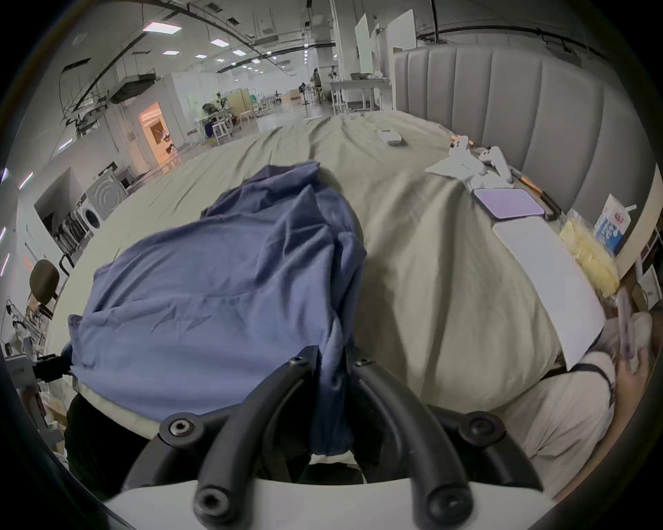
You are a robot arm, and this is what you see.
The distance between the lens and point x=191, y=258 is 9 inches.
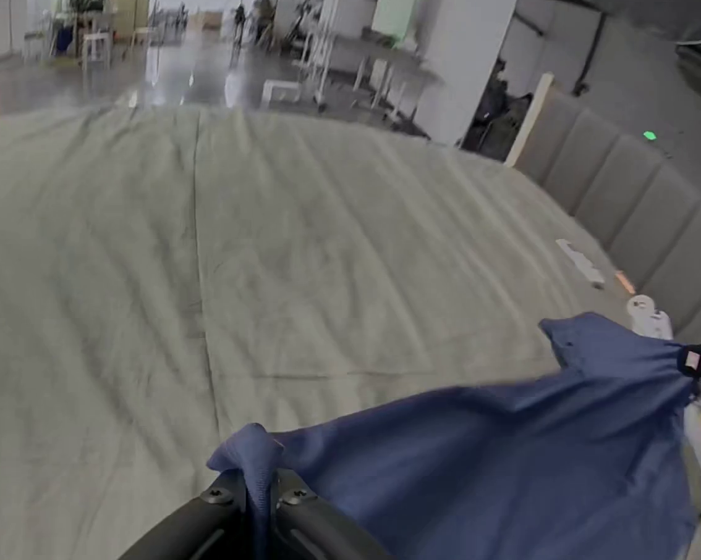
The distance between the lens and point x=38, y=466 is 5 inches.
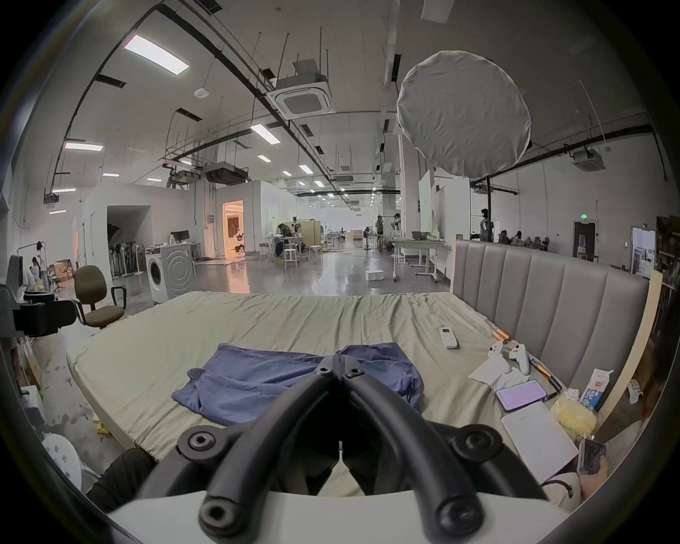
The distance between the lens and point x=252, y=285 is 136 inches.
